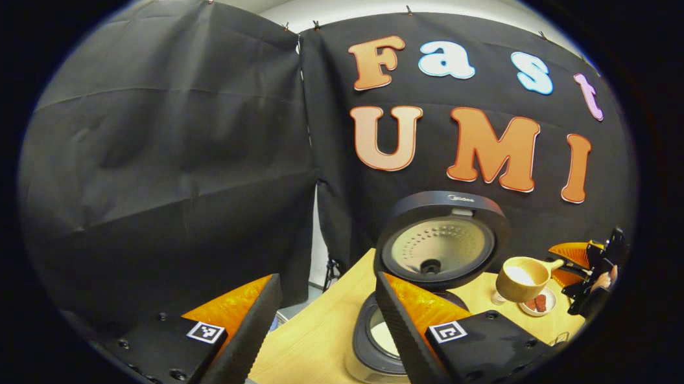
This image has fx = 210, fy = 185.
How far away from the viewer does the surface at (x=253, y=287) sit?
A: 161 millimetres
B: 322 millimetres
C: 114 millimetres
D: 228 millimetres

C

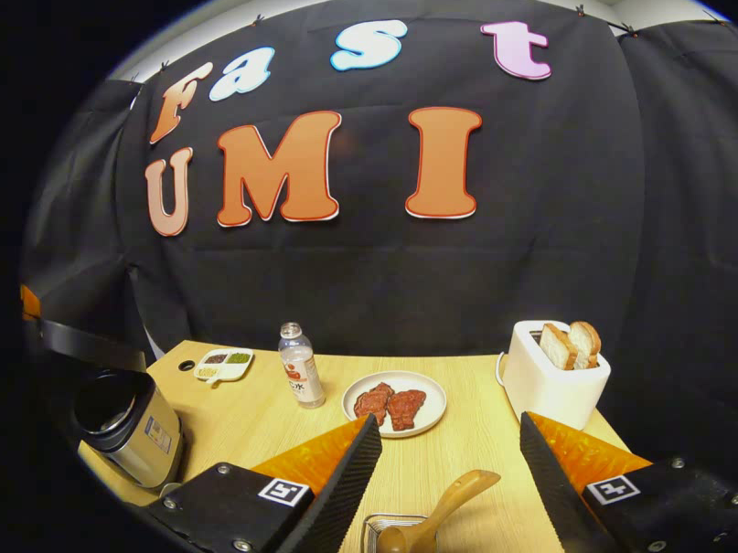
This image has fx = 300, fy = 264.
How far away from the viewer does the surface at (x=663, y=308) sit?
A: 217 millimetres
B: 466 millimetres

B

